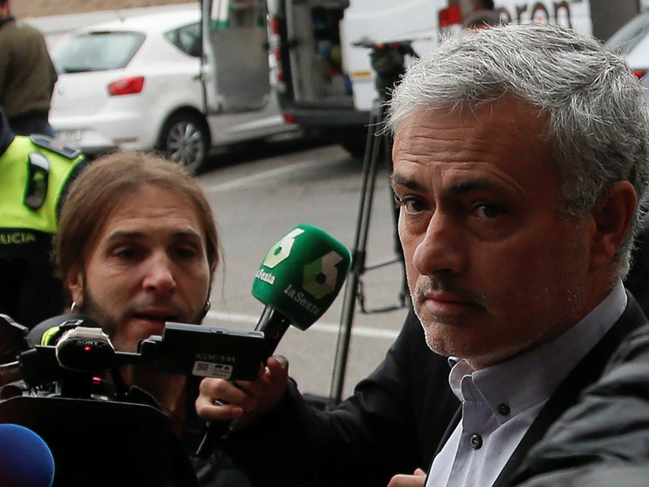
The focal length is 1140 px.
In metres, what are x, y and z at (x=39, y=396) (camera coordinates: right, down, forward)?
(-0.41, 0.22, 1.61)

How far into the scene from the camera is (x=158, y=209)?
246cm

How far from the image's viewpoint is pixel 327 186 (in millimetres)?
10369

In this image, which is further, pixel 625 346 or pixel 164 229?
pixel 164 229

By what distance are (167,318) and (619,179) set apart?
985mm

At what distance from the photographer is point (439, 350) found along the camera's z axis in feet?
5.48

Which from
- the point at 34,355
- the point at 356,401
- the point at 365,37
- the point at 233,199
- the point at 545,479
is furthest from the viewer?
the point at 233,199

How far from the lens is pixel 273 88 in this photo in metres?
10.8

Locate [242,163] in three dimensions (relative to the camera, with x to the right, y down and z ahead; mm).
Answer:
(-886, -867, 12299)

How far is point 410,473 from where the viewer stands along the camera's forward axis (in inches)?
88.5

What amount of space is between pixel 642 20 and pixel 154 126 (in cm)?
492

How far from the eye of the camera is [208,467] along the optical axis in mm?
2192

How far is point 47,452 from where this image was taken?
129cm

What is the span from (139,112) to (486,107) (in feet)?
30.7

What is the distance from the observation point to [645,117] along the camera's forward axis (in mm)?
1741

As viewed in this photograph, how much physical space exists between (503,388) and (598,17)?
21.5 feet

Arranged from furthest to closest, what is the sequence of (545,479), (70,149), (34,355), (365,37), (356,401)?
(365,37) → (70,149) → (356,401) → (34,355) → (545,479)

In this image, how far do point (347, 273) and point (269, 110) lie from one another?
9676mm

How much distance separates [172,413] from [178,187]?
520mm

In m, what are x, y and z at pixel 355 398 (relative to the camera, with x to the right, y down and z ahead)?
(0.06, 0.30, 2.24)

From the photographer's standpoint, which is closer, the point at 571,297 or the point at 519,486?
the point at 519,486

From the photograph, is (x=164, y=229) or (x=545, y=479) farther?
(x=164, y=229)

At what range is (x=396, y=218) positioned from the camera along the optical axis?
15.1 feet
